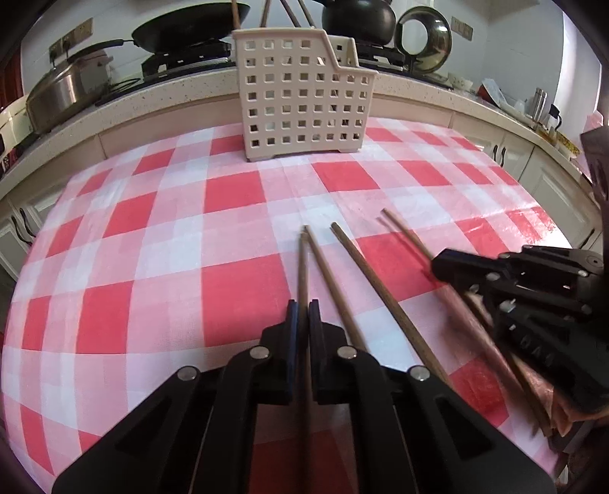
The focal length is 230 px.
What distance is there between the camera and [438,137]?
0.358 metres

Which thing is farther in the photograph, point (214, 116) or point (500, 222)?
point (214, 116)

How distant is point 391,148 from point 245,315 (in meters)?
0.285

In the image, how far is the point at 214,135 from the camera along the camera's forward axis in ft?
0.986

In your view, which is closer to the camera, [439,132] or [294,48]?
[294,48]

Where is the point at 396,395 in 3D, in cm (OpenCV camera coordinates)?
(3.2, 5.0, 6.5)

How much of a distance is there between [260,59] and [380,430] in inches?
9.97

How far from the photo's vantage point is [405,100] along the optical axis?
1.159 feet

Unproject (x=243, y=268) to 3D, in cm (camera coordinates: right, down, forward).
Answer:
(-4.0, 1.2, 15.3)

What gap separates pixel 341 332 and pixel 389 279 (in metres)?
0.070

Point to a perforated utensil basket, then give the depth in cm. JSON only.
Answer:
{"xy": [300, 99], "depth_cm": 20.1}

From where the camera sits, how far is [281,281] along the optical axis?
148mm

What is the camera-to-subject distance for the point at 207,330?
12.3 centimetres

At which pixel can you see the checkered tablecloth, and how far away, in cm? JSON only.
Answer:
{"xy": [152, 236], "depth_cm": 16.9}

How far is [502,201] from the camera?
0.234 m

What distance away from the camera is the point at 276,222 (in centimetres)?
18.2

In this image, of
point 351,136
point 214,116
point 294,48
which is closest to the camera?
point 294,48

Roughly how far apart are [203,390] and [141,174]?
11.07 inches

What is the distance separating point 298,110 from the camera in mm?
212
